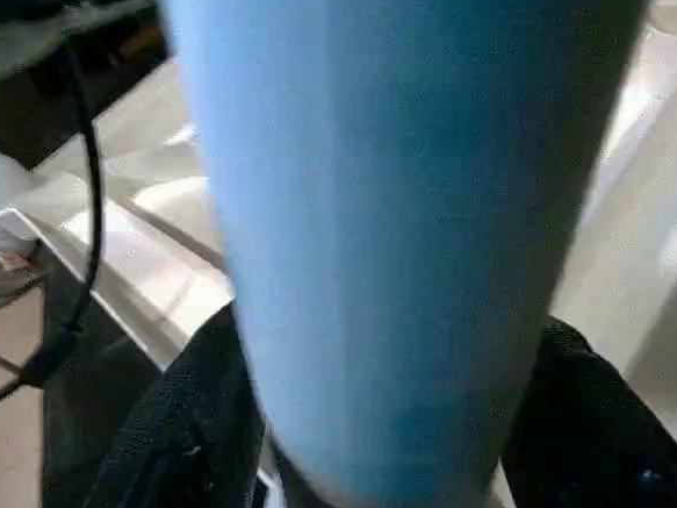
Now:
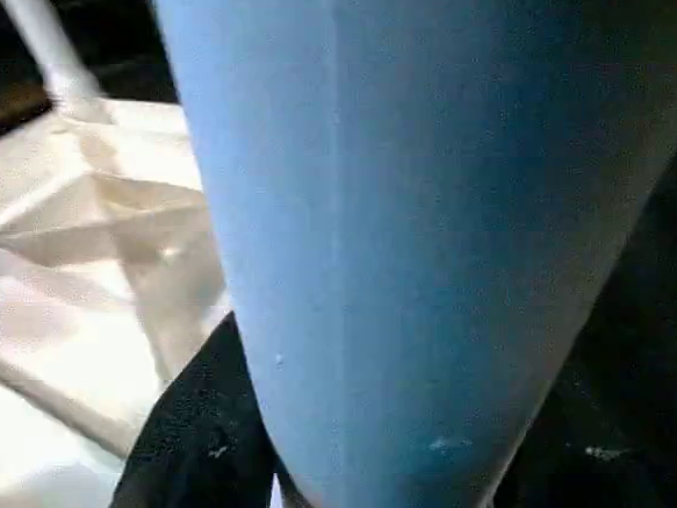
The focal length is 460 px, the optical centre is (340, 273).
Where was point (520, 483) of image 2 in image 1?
on the gripper
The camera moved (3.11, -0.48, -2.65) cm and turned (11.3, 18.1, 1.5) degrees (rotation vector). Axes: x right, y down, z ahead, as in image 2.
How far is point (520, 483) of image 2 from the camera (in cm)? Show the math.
In image 1: it moves with the camera, so can't triangulate
Depth by eye ≈ 7.1 cm
